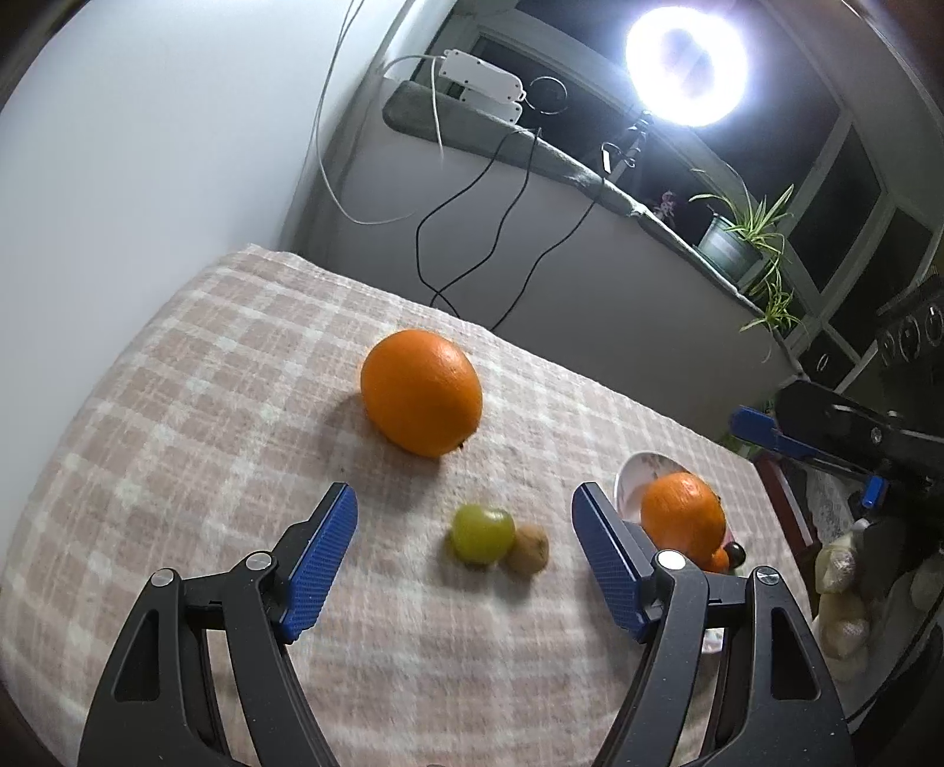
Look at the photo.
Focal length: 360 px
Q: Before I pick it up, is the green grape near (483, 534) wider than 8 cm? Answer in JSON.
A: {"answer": false}
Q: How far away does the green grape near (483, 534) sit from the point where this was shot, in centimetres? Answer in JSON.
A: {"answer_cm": 17.2}
